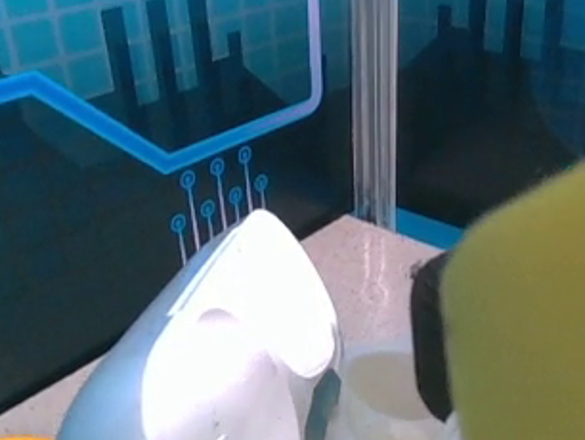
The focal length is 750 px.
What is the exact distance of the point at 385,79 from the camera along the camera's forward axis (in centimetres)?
85.0

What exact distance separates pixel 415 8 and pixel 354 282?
30.5 centimetres

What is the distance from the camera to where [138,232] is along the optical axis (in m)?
0.71

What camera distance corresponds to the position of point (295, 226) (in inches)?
34.00

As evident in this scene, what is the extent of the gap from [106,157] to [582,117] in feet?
1.48

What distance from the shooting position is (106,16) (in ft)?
2.03

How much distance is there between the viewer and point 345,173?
2.968 feet

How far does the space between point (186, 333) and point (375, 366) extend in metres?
0.04

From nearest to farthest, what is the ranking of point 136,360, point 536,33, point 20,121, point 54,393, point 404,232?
1. point 136,360
2. point 20,121
3. point 54,393
4. point 536,33
5. point 404,232

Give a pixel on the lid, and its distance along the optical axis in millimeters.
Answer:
[199,431], 56 millimeters

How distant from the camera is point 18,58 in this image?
0.58 meters

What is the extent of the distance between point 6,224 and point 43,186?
1.58 inches

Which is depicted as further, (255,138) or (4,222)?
(255,138)

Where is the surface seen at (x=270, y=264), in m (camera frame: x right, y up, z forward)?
(-0.002, -0.005, 0.086)

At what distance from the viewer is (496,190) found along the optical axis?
824 mm

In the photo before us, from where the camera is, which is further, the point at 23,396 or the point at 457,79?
the point at 457,79

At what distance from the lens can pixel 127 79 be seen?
25.64 inches

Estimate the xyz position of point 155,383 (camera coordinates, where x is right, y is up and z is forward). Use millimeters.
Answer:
(-10, -12, 55)
